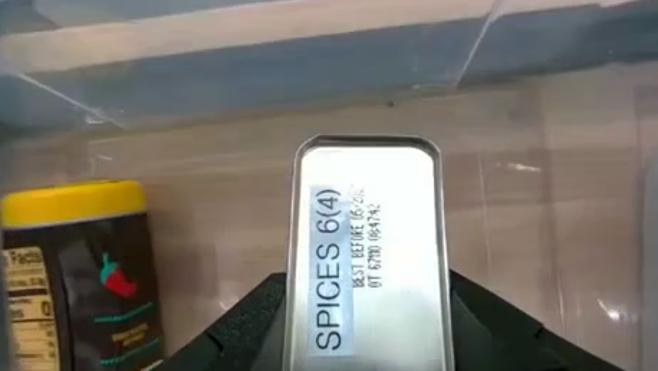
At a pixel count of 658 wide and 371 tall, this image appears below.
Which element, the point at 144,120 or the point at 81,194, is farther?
the point at 144,120

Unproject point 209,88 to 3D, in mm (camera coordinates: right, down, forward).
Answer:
(-50, -40, 193)

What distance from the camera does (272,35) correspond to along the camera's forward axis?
0.627 feet

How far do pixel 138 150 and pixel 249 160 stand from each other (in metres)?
0.049

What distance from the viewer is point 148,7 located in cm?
20.0

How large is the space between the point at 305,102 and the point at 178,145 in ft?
0.188

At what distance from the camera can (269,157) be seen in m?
0.196

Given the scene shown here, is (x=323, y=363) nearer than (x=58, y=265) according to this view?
Yes

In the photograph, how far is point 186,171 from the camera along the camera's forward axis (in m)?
0.199

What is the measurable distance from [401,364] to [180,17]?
0.172 metres

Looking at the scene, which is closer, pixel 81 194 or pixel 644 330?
pixel 81 194

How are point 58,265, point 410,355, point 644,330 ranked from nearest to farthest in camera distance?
point 410,355
point 58,265
point 644,330

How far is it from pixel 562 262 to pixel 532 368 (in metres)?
0.143

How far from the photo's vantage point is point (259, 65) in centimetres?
18.9

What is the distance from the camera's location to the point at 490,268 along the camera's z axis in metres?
0.190

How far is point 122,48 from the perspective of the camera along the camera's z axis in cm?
19.8

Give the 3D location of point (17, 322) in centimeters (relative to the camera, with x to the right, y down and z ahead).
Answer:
(-11.0, 4.8, 15.6)

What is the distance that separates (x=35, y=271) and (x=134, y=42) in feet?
0.335

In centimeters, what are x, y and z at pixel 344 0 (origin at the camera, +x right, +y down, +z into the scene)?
(0.6, -7.5, 19.4)

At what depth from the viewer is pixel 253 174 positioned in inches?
7.73

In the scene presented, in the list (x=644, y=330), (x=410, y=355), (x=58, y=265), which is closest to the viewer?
(x=410, y=355)

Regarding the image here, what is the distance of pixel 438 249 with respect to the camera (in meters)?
0.092

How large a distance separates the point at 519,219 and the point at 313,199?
123mm
